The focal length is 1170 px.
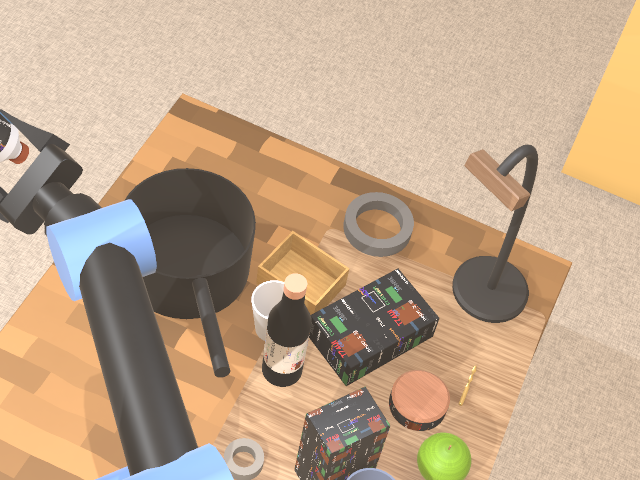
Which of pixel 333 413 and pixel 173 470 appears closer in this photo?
pixel 173 470

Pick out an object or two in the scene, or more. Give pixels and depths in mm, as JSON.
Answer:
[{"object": "pot", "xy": [195, 243], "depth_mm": 1820}, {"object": "can", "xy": [419, 400], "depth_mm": 1664}]

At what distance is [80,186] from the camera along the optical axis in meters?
2.81

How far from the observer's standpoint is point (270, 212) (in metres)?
1.88

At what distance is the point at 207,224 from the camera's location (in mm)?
1843

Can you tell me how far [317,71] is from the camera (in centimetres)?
311.1

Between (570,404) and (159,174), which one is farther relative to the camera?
(570,404)

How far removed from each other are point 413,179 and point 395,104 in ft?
0.82

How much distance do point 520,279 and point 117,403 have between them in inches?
32.70

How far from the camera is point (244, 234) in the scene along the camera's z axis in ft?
5.91

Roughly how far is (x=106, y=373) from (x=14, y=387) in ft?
1.58

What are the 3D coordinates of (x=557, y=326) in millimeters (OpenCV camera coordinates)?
(554, 202, 2721)

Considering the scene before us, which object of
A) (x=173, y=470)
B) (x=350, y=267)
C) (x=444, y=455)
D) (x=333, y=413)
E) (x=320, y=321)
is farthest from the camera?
(x=350, y=267)

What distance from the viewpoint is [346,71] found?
10.242 ft

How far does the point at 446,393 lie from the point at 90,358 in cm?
51.7

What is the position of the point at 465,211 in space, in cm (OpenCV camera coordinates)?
(36.1, -7.1, 288.9)

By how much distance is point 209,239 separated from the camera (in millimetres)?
1827

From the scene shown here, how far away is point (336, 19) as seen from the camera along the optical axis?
323.2 centimetres
